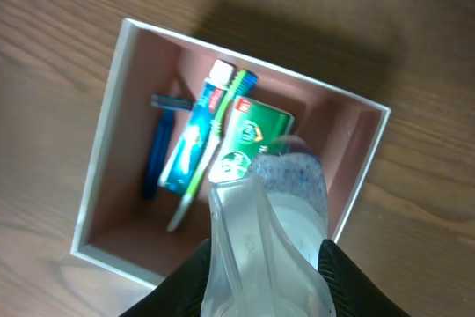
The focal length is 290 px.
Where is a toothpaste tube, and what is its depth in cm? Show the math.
Location: (178, 172)
Edges: (188, 122), (209, 131)
Apparent size = √((209 − 188)² + (131 − 122)²) = 23 px
True size ≈ 2.2 cm
Depth = focal length × true size / apparent size = 290 × 2.2 / 23 = 27.7 cm
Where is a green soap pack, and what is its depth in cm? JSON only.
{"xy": [259, 122], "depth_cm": 25.6}
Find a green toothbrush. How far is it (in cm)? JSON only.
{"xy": [244, 82], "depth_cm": 27.2}
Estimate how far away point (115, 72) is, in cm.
20.7
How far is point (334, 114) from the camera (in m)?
0.27
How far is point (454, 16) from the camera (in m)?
0.25
